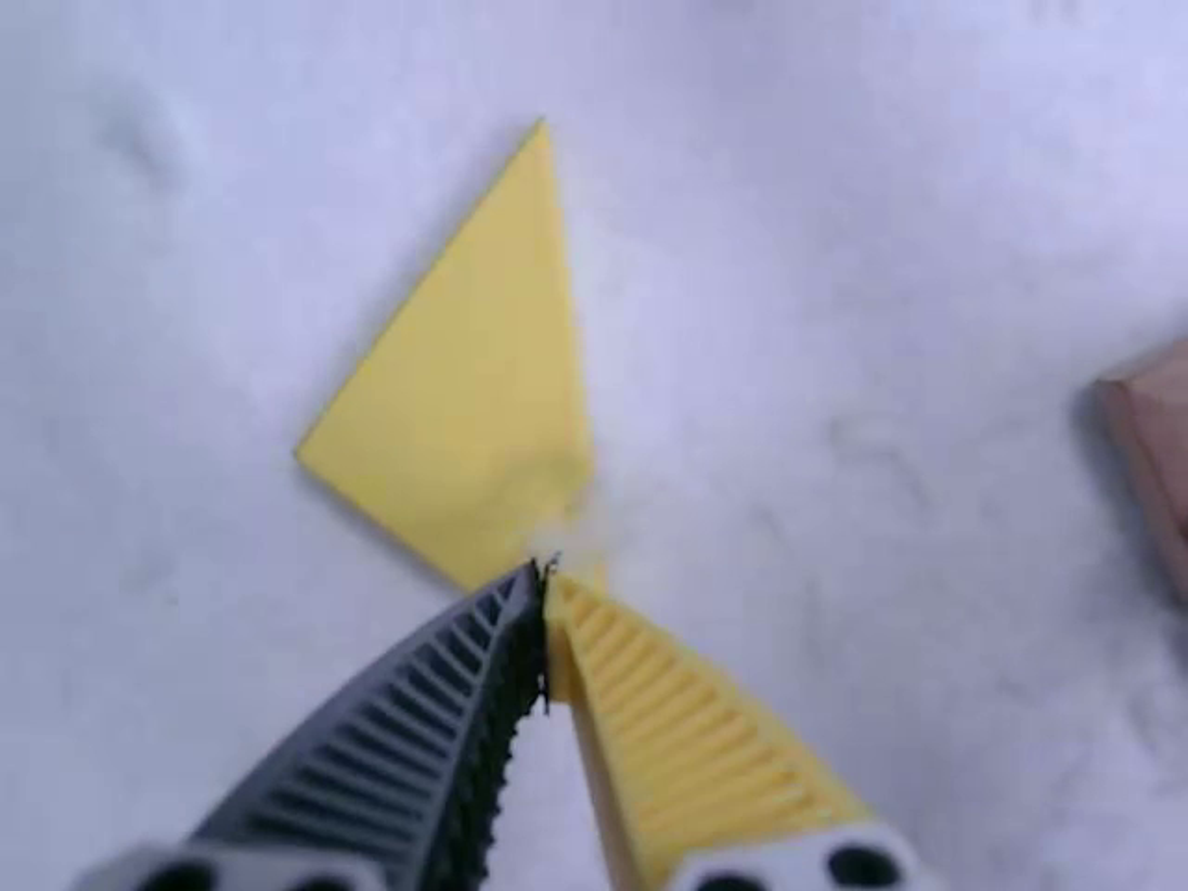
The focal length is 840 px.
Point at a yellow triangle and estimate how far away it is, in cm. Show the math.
Location: (451, 437)
Edges: (415, 291), (583, 416)
Apparent size = √((583 - 415)² + (416 - 291)²) = 209 px
True size ≈ 3.5 cm
Depth = focal length × true size / apparent size = 840 × 3.5 / 209 = 14.1 cm
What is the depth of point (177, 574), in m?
0.149
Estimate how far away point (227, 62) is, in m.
0.140
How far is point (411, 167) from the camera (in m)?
0.142
